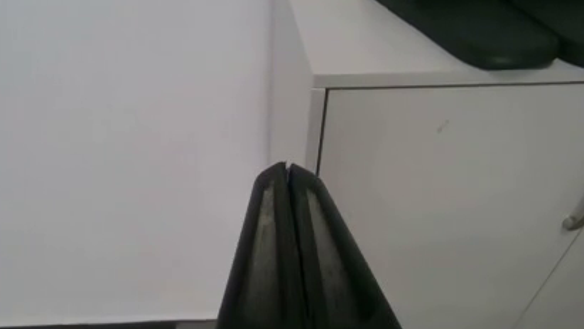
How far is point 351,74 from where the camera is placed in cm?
29.2

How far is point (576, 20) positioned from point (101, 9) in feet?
1.510

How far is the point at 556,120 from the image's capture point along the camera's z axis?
34.0 centimetres

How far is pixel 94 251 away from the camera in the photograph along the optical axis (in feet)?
2.475

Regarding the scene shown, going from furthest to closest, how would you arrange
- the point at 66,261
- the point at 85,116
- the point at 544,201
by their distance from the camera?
the point at 66,261, the point at 85,116, the point at 544,201

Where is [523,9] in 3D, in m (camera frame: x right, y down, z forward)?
(0.164, -0.110, 0.356)

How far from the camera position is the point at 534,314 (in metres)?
0.509

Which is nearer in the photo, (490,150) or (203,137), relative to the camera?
(490,150)

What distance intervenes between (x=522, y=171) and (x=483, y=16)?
11.8 cm

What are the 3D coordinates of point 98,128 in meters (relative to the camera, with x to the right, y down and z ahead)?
(-0.264, -0.048, 0.614)

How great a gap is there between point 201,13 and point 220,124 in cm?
14.9

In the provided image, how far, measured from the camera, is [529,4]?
0.360 meters

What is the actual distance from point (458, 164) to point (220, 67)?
0.337m

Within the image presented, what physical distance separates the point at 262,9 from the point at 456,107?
306 mm

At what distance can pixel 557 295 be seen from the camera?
0.491 m

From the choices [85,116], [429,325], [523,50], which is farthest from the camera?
[85,116]

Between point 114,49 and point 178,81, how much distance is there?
85 millimetres

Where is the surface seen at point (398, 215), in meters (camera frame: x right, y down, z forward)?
(0.083, 0.041, 0.376)

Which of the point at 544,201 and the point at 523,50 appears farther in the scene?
the point at 544,201

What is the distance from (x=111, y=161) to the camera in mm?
648

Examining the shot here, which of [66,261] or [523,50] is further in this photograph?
[66,261]

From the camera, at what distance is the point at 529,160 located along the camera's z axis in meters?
0.361

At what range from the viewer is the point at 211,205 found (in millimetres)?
721
